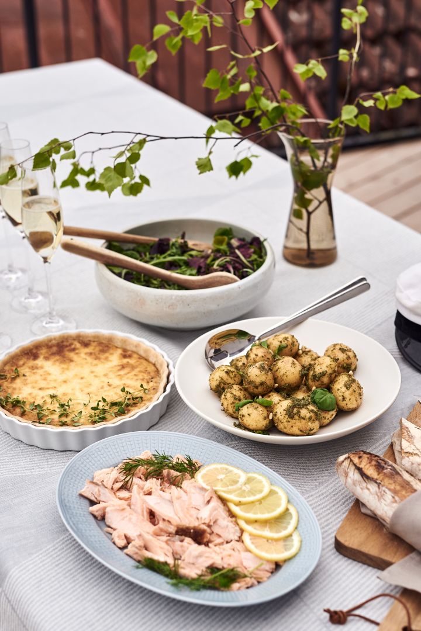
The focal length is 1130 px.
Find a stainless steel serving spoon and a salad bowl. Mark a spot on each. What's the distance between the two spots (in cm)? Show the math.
Stainless steel serving spoon: at (245, 339), depth ≈ 157.9 cm
Salad bowl: at (187, 299), depth ≈ 161.0 cm
Difference across the image ≈ 9.9 cm
Depth difference = 161.0 - 157.9 = 3.1 cm
Straight-line distance = sqrt(difference across the image^2 + depth difference^2) = sqrt(9.9^2 + 3.1^2) = 10.4 cm
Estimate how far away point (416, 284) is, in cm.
155.7
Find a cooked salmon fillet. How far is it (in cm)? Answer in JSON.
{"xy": [172, 525], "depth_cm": 125.8}
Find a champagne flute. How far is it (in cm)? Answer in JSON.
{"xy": [44, 236], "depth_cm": 159.8}
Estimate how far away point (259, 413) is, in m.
1.39
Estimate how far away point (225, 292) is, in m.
1.62
